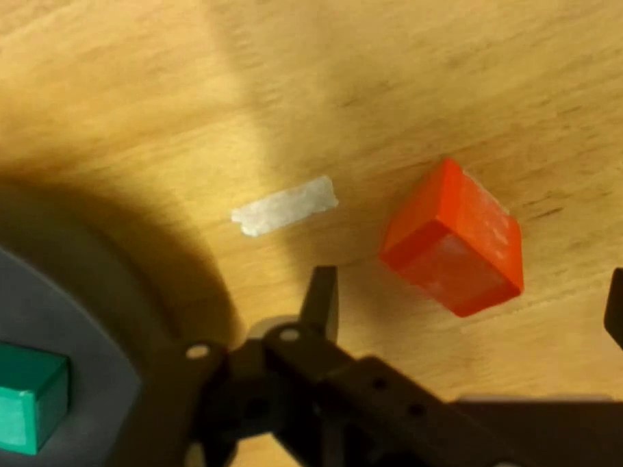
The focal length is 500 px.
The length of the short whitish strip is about 1.6 in.
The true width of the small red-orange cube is 2.0 in.
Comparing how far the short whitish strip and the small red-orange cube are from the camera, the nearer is the small red-orange cube.
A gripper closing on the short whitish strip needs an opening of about 0.5 in.
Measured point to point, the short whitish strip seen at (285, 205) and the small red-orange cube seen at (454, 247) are 3.0 in apart.
